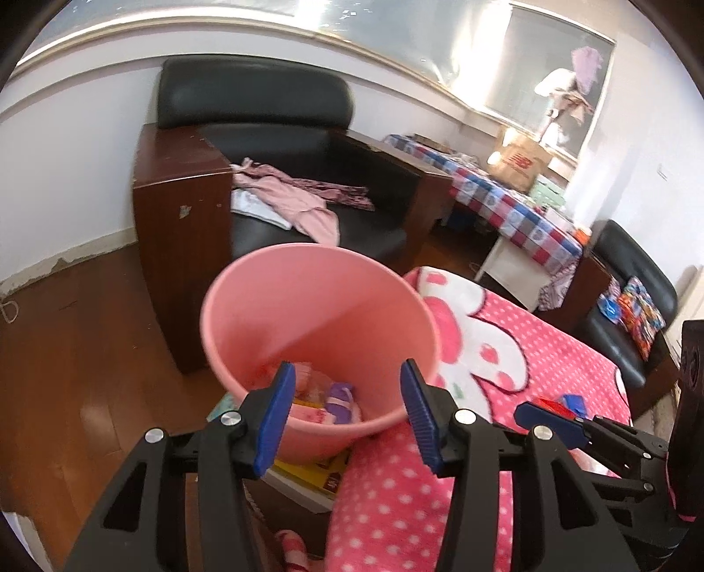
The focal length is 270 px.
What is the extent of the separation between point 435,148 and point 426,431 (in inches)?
72.02

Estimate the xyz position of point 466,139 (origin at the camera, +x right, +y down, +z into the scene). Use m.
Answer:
(0.985, -1.356, 1.873)

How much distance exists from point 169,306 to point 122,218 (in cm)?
81.7

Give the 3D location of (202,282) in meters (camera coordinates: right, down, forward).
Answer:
(-0.300, -0.033, 0.494)

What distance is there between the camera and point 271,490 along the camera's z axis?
1.634 ft

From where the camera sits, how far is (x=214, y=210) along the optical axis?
0.410 meters

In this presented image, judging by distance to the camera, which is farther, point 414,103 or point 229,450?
point 414,103

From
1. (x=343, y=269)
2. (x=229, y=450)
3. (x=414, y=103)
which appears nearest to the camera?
(x=229, y=450)

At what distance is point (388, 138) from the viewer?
1.504 metres

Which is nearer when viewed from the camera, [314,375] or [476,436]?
[476,436]

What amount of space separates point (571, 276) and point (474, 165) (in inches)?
37.67

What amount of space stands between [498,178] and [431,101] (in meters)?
0.690

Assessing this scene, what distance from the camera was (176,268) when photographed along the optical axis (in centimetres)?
43.2

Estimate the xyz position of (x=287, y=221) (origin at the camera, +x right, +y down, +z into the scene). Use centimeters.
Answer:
(-15.3, -18.9, 62.9)

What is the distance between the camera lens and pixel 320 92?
0.847 meters

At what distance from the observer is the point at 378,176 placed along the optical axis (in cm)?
84.0

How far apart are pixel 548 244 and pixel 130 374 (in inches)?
68.09

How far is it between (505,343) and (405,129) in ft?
5.606

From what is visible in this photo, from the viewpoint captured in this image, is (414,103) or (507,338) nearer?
(507,338)

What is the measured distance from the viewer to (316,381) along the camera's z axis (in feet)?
1.354

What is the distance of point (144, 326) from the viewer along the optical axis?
69.6 centimetres

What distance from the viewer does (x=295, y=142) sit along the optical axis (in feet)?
2.844

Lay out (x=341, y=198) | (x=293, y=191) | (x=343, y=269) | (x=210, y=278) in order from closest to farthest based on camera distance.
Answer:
(x=343, y=269) < (x=210, y=278) < (x=293, y=191) < (x=341, y=198)
